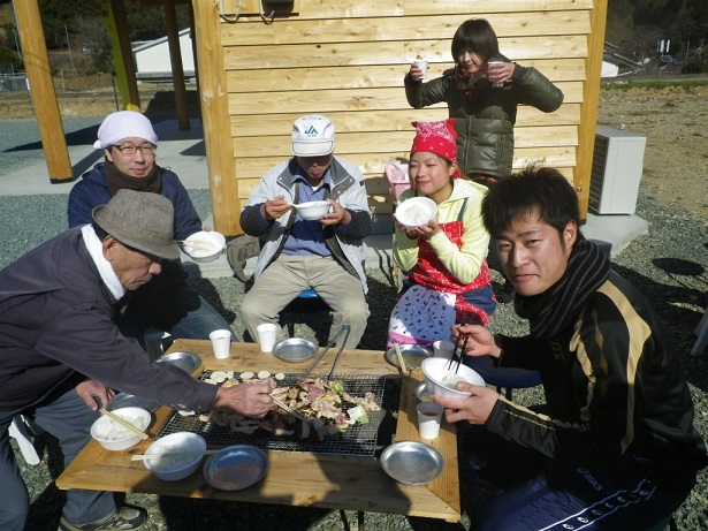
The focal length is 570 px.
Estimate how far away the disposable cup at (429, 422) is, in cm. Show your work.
Endpoints: (429, 400), (429, 440)
Actual size ≈ 11.3 cm
Size in pixels = 440 − 400 = 40 px
Distance = focal length × actual size / size in pixels = 570 × 11.3 / 40 = 161.0 cm
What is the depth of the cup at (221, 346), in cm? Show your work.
Endpoints: (220, 329), (220, 359)
Actual size ≈ 11.0 cm
Size in pixels = 359 − 329 = 30 px
Distance = focal length × actual size / size in pixels = 570 × 11.0 / 30 = 209.0 cm
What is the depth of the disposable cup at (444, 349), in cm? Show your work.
Endpoints: (432, 348), (454, 348)
Actual size ≈ 7.4 cm
Size in pixels = 454 − 432 = 22 px
Distance = focal length × actual size / size in pixels = 570 × 7.4 / 22 = 191.7 cm
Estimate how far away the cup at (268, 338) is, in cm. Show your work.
Endpoints: (267, 323), (267, 353)
Actual size ≈ 11.0 cm
Size in pixels = 353 − 323 = 30 px
Distance = focal length × actual size / size in pixels = 570 × 11.0 / 30 = 209.0 cm
